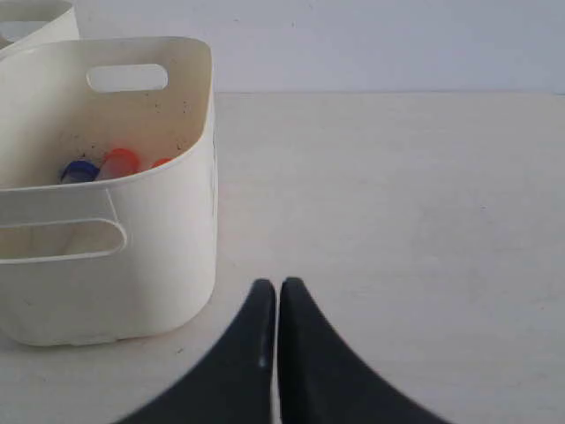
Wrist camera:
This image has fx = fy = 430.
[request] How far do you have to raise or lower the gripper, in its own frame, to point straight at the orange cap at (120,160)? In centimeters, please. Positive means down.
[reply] 5.9
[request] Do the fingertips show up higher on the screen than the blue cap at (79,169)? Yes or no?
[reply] No.
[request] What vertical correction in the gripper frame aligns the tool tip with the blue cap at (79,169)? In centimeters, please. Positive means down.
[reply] 6.3
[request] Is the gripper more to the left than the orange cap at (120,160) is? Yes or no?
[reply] No.
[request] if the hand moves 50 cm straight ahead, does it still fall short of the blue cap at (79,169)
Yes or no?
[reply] No.
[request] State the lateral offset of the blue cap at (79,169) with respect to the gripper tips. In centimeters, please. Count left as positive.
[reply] 20.4
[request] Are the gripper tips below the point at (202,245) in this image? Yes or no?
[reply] Yes.
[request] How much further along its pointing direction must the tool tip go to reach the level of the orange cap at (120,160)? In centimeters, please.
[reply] 34.9
